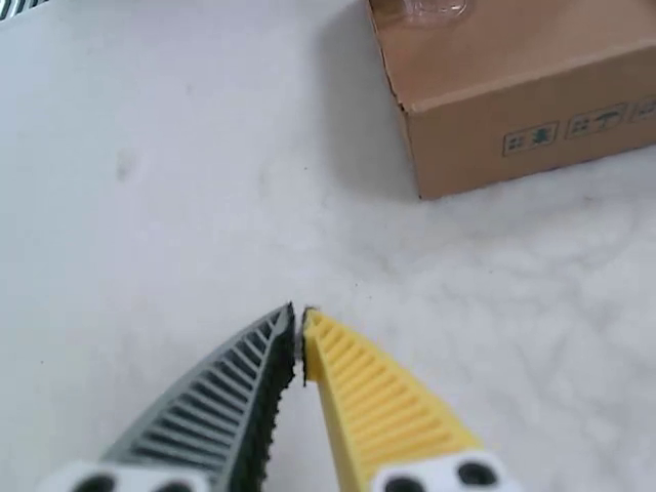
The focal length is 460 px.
The image puts point <589, 175> at a depth of 7.0 inches.
Comparing how far point <404, 158> and point <608, 441> are from the camera, the nearer is point <608, 441>.
The z-distance from the camera to point <513, 151> is 6.9 inches.
distance from point <404, 158> to point <15, 384> is roughly 7.9 inches
From the lens, point <313, 305> is about 7.2 inches away.
Relative to the camera, point <15, 384> sits at a depth of 8.1 inches.
